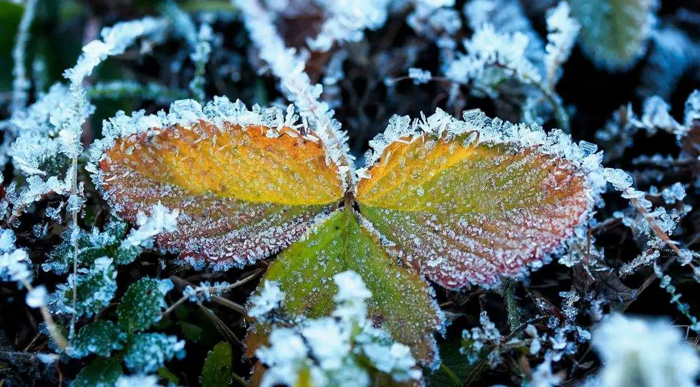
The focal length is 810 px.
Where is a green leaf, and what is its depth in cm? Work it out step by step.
Position in the image: (376, 271)
Endpoints: (289, 246), (440, 325)
Apparent span = √((440 − 289)² + (325 − 246)²) = 170 px
Real span ≈ 2.2 cm
Depth = focal length × real span / apparent span = 810 × 2.2 / 170 = 10.5 cm
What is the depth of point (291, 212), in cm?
10.8
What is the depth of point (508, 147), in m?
0.104
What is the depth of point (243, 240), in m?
0.106
